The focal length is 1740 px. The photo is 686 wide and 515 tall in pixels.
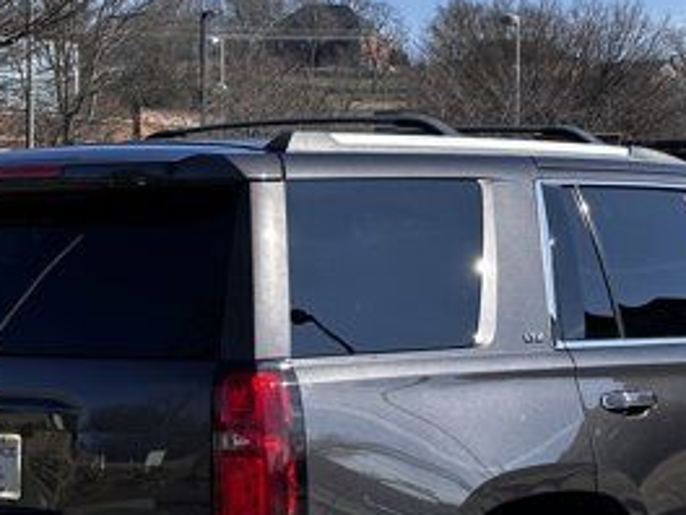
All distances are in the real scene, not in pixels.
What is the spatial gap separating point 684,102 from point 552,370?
164 ft

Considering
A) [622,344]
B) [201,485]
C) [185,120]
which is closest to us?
[201,485]

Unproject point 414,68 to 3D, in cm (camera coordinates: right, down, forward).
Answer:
(216, -569, 5286)

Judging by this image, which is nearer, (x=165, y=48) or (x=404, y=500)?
(x=404, y=500)

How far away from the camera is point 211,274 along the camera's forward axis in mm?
4140

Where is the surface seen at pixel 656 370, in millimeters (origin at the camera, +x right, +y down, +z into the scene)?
(872, 315, 4834)

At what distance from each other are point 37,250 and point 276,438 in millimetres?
927

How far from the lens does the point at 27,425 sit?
418cm

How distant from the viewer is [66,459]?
4.10 metres

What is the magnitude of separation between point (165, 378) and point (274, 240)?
0.42 meters

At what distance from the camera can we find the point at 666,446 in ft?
15.7

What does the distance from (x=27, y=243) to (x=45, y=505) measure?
723mm

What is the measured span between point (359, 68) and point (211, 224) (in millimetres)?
54665

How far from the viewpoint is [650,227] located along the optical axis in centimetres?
514

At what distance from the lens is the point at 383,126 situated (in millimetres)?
5130

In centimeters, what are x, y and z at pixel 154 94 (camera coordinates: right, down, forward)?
(-495, -426, 4606)

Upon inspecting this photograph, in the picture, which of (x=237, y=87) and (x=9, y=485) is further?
(x=237, y=87)

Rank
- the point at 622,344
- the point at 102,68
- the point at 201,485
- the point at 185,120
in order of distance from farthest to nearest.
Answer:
the point at 185,120 → the point at 102,68 → the point at 622,344 → the point at 201,485

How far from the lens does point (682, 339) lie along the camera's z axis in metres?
5.04

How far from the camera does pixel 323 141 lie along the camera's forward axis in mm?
4365

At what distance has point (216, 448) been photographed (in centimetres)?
393

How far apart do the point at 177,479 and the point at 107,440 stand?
205 millimetres

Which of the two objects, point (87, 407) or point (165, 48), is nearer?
point (87, 407)
